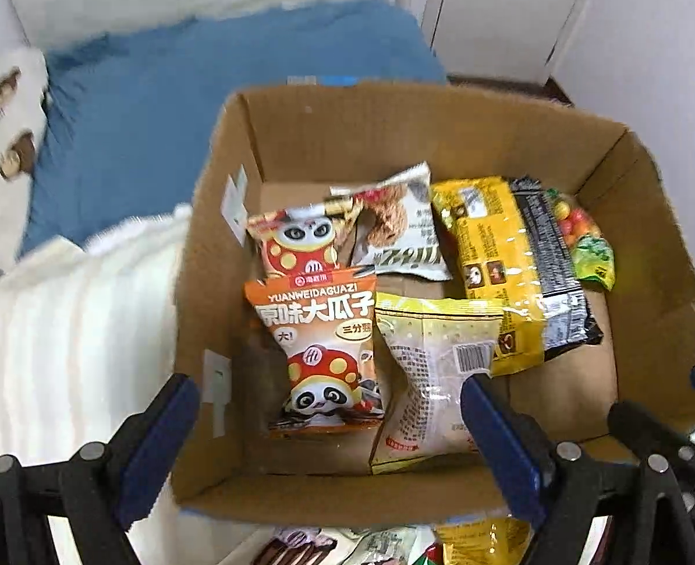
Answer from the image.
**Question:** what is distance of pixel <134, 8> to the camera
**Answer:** 83.1 centimetres, roughly.

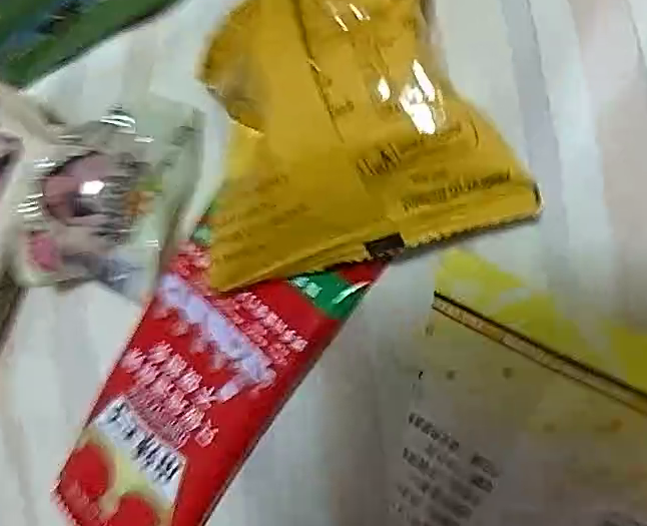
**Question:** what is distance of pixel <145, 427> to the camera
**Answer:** 17.8 centimetres, roughly.

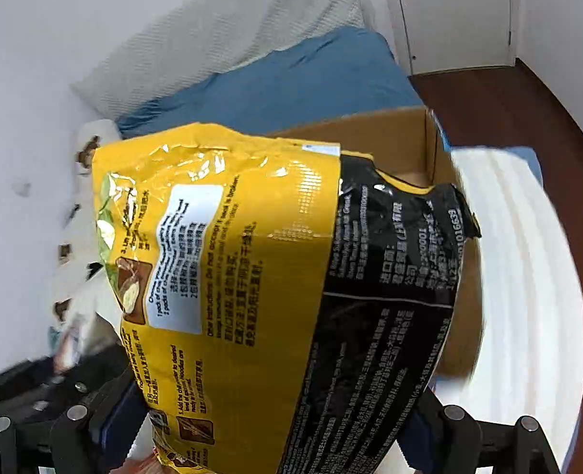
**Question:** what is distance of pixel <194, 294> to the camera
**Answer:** 6.4 centimetres, roughly.

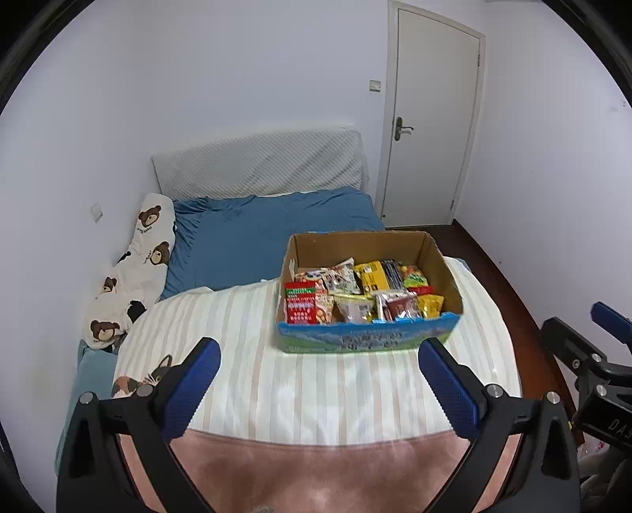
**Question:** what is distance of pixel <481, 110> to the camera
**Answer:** 137.0 centimetres, roughly.

